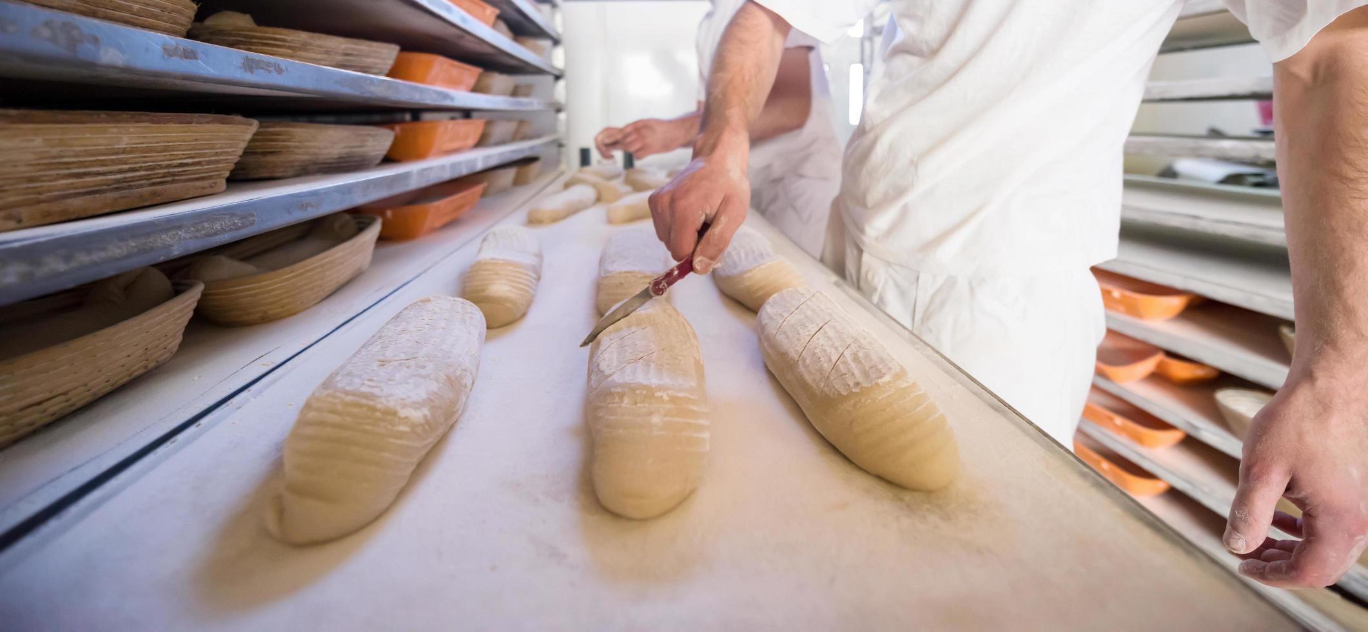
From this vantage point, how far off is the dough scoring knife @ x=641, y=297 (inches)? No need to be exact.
Around 31 inches.
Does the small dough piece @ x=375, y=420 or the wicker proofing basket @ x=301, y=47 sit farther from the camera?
The wicker proofing basket.
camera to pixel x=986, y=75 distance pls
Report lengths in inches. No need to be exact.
Around 35 inches.
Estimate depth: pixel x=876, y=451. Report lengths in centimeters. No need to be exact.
Around 59 centimeters.
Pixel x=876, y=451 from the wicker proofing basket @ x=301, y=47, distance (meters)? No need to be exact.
Around 0.77 meters.
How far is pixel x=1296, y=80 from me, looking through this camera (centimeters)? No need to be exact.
Around 69 centimeters.
